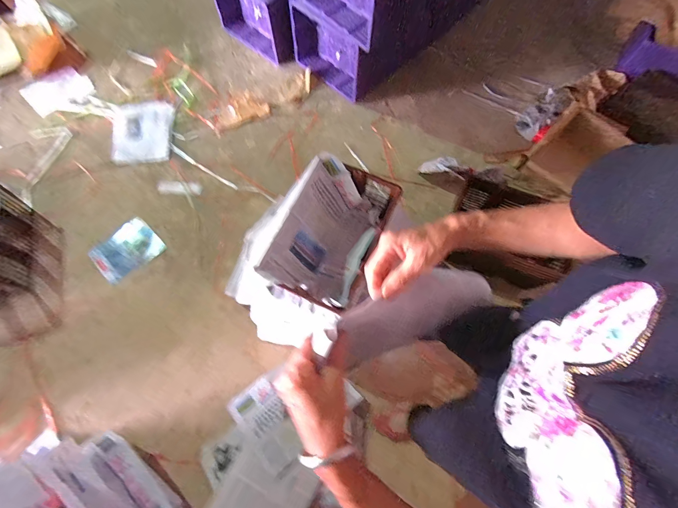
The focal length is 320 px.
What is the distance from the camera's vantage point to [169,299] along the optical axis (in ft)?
4.22

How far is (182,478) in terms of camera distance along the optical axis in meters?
1.03

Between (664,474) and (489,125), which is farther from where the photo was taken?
(489,125)

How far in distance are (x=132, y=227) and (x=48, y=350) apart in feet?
1.83

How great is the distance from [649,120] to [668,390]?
2.04 meters

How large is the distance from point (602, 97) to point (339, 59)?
1.34 meters

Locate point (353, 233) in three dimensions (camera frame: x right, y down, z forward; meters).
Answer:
(0.051, -0.072, 1.127)

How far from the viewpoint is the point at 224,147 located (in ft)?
4.98

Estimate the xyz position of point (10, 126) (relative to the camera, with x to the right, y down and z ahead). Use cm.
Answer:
(-161.5, -62.9, 155.2)

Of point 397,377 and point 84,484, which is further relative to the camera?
point 397,377

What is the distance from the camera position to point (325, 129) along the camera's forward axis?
1.61m

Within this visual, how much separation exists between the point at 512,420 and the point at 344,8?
1742 millimetres

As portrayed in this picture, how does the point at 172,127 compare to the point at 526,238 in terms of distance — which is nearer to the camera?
the point at 526,238

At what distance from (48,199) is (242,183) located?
0.87m

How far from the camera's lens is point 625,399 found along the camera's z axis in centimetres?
21.0

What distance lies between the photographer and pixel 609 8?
1.62 metres

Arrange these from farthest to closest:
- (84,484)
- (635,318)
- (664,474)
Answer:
(84,484), (635,318), (664,474)

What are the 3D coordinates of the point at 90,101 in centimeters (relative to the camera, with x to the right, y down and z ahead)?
(-130.2, -80.1, 165.5)

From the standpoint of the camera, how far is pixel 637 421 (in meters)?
0.20

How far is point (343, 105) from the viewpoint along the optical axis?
1.68 metres

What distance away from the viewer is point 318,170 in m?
1.02

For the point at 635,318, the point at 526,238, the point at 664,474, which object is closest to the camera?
the point at 664,474

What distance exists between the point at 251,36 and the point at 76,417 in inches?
79.64
